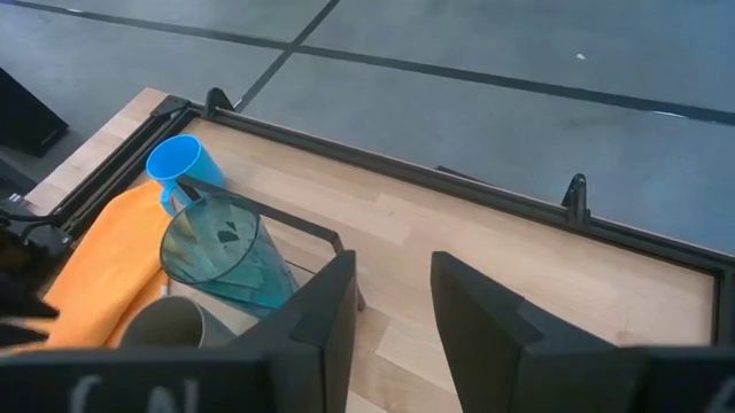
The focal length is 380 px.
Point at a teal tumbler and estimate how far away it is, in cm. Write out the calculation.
Position in the image: (221, 256)
Edge pixels: (215, 295), (254, 206)
Span in the image = sqrt((254 - 215)**2 + (295 - 206)**2) = 97 px
Real span ~ 8.5 cm
Distance from the camera = focal length * real span / span in the image = 380 * 8.5 / 97 = 33.3 cm
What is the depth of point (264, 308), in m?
0.39
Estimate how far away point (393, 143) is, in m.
1.80
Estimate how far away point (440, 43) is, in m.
2.19
